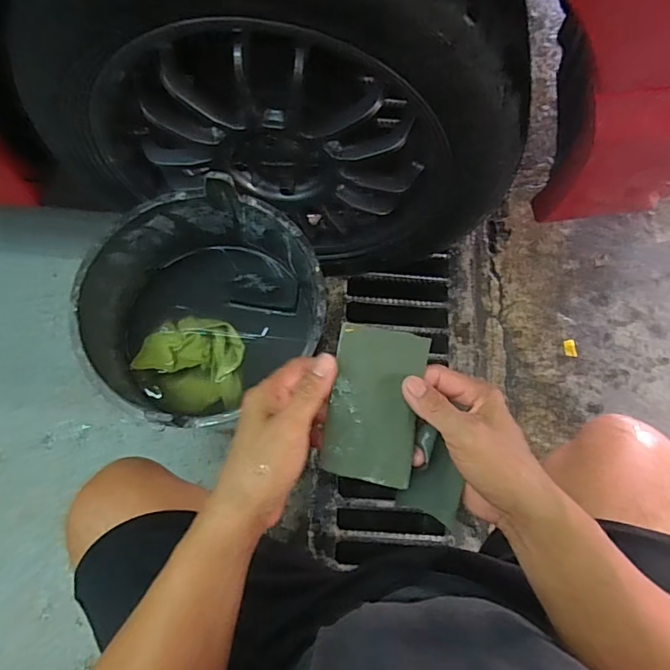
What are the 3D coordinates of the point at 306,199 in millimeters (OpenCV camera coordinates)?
(-40, -190, 673)

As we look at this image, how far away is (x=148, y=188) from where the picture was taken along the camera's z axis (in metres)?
0.690

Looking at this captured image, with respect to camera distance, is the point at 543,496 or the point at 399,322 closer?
the point at 543,496

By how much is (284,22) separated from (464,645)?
52.9cm

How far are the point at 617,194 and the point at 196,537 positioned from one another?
3.158 ft

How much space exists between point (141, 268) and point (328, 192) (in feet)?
0.936

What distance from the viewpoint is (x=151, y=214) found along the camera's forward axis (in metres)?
0.625

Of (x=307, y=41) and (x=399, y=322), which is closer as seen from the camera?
(x=307, y=41)

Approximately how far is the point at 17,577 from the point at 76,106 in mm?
699

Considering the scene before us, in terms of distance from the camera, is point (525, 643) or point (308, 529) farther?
point (308, 529)

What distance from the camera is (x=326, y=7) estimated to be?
0.418 metres

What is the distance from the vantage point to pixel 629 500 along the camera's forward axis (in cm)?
49.9

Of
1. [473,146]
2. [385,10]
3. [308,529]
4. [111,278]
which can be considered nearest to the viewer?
[385,10]

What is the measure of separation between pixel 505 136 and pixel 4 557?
3.052 feet

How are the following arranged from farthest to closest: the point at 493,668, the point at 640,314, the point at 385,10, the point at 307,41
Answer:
the point at 640,314
the point at 307,41
the point at 385,10
the point at 493,668

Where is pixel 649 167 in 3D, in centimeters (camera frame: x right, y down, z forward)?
(55.6, -29.5, 84.5)

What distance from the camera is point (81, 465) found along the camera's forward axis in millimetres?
799

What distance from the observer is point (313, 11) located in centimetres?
42.4

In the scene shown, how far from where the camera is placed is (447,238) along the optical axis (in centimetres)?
71.7

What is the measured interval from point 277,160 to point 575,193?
584 mm

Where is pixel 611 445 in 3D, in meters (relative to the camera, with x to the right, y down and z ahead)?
(0.316, 0.126, 0.547)

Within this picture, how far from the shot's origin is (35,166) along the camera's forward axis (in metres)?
0.666

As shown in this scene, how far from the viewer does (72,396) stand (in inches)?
32.37
